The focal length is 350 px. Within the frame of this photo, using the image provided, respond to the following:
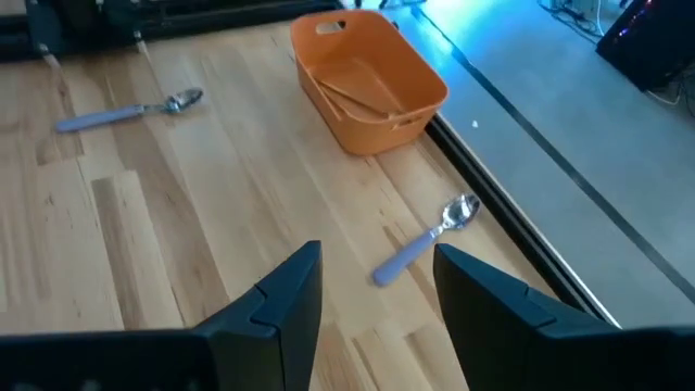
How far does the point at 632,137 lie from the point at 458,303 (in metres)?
2.560

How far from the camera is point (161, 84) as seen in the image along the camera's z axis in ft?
1.534

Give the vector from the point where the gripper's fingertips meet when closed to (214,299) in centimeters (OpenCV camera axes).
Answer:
(-14.4, 8.0, 22.5)

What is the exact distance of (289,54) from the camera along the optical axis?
21.47 inches

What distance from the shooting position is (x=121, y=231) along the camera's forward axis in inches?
13.90

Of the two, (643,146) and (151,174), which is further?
(643,146)

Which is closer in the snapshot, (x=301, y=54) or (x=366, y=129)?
(x=366, y=129)

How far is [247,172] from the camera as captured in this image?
0.417 m

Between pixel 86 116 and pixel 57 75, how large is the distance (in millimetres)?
93

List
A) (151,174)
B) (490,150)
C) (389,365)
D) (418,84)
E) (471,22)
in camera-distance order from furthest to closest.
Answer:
1. (471,22)
2. (490,150)
3. (418,84)
4. (151,174)
5. (389,365)

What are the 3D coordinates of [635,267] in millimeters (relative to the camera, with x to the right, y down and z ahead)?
(1250, 319, 1545)

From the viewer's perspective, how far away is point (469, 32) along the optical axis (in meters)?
2.351

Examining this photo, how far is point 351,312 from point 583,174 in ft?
6.237

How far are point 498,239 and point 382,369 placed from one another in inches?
8.26

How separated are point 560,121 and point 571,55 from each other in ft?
2.405

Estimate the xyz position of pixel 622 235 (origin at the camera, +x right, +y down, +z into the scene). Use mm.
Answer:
(1266, 185, 1643)

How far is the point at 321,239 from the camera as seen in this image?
1.268ft

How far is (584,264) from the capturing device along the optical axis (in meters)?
1.508

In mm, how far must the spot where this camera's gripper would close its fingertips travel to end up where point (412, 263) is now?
291

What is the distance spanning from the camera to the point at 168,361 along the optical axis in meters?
0.034

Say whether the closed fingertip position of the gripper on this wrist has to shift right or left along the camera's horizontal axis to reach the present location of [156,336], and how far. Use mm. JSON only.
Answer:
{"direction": "left", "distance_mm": 30}

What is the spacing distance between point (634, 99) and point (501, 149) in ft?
3.984

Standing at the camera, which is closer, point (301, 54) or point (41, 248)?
point (41, 248)

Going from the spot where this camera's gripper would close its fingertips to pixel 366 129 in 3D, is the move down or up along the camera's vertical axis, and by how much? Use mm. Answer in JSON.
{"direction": "up", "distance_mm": 93}

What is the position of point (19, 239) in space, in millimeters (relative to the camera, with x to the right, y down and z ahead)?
(-320, 42, 332)

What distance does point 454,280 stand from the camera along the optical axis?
88mm

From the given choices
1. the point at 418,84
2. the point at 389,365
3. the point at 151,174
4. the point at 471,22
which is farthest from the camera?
the point at 471,22
